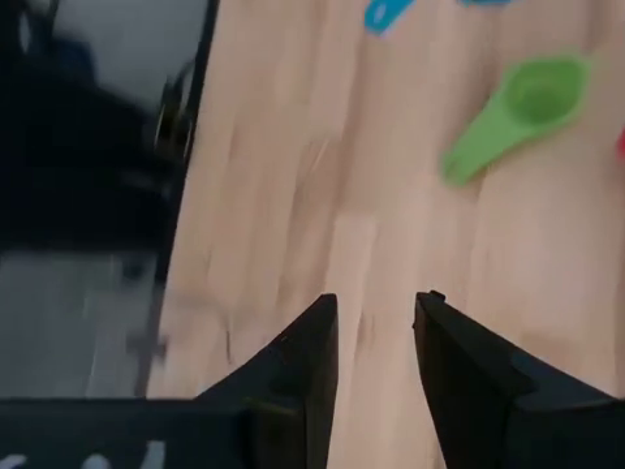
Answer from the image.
Q: Depth order question: does the surface at <384, 47> come after the surface at <147, 74> going away from the camera? Answer in JSON.
A: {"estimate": false}
Q: Determine whether the surface at <1, 270> is positioned at a distance of less than 1300 millimeters from the camera. Answer in JSON.
A: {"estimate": false}
Q: Can you see whether the surface at <349, 142> or the surface at <162, 209> is farther from the camera? Answer in JSON.
A: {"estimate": "surface at <162, 209>"}
Q: Quick check: how far is the surface at <1, 270> from the surface at <147, 74>? Measure in millimetres. Answer in JSON.
A: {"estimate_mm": 1891}
Q: Checking: how far is the surface at <426, 172> from my camera right now? Measure in millimetres. Answer in JSON.
A: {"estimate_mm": 386}
Q: How far back from the lens is the surface at <347, 270>? Measure in millimetres. Answer in JSON.
A: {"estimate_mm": 406}
Q: Next, the distance between the surface at <349, 142> and the surface at <162, 209>. Measure in millimetres. Answer in JSON.
A: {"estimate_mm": 240}
